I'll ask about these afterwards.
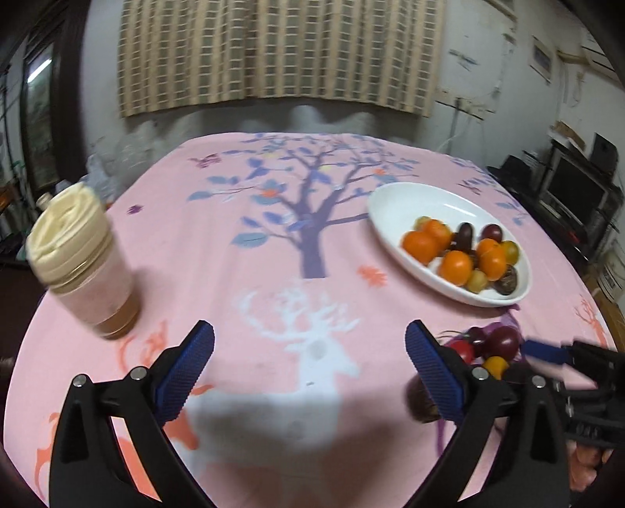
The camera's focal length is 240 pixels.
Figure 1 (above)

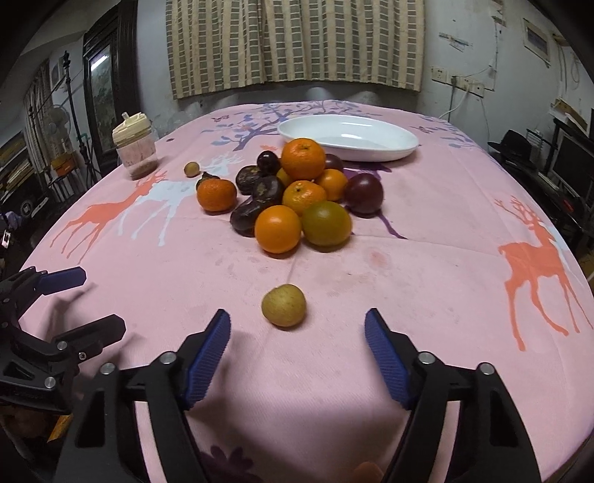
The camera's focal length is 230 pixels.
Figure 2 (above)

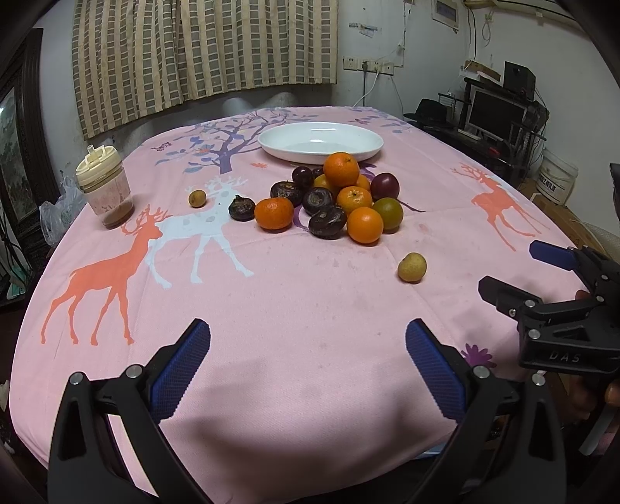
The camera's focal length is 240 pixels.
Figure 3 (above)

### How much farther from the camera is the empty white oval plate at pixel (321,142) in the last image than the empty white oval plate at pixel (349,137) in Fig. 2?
85 mm

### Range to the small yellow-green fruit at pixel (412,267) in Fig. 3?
about 198 mm

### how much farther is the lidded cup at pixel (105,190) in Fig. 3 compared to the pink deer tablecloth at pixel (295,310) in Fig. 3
about 58 mm

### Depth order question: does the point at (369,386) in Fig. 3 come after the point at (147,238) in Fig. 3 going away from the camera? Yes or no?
no

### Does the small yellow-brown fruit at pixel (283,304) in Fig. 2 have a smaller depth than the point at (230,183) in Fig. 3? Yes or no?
yes

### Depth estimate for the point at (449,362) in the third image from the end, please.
about 71 mm

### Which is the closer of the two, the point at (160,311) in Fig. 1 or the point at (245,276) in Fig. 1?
the point at (160,311) in Fig. 1

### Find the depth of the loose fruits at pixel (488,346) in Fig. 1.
about 162 mm

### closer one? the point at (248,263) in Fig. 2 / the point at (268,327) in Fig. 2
the point at (268,327) in Fig. 2

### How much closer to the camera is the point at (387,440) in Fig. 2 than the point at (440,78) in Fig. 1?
703 mm

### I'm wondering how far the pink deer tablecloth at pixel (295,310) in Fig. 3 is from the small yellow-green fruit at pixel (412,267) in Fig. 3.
about 109 mm

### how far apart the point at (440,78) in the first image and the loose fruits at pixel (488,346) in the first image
about 1217 mm

